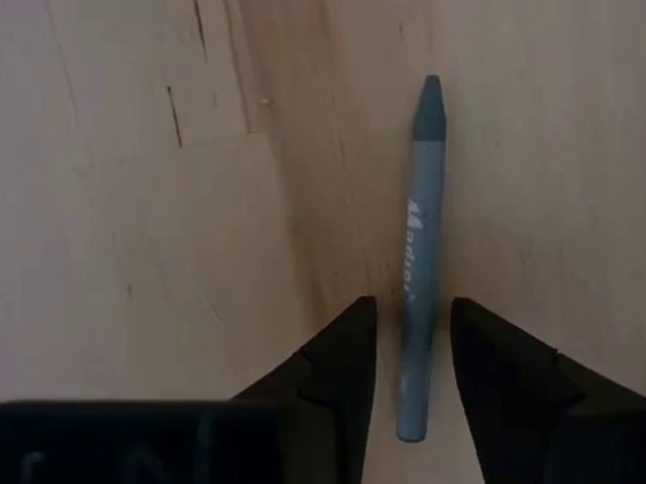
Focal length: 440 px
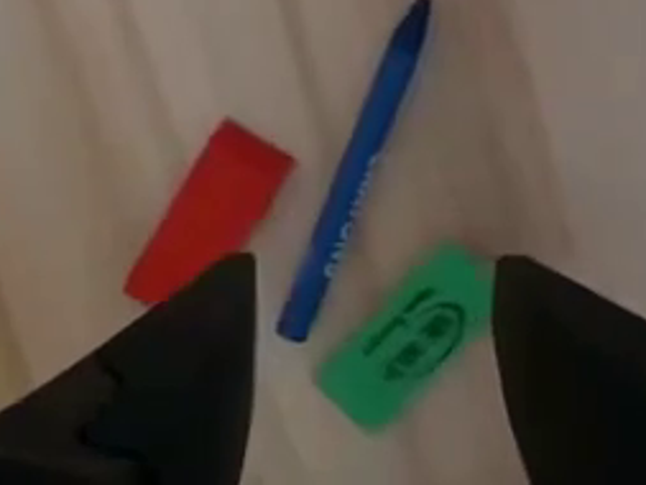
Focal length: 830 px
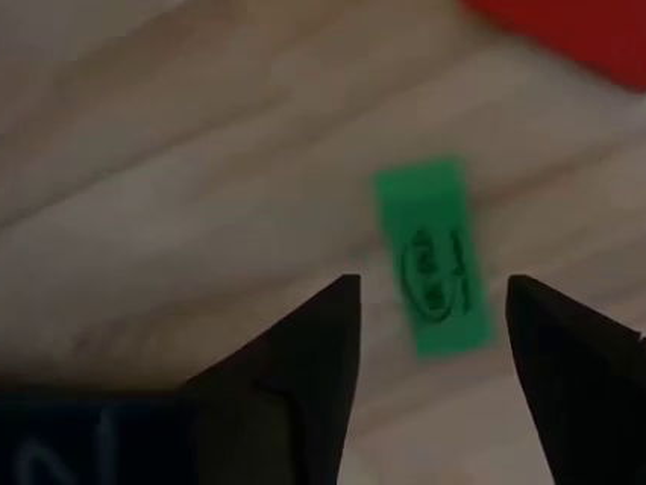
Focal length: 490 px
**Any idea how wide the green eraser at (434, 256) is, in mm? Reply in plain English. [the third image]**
21 mm or so.

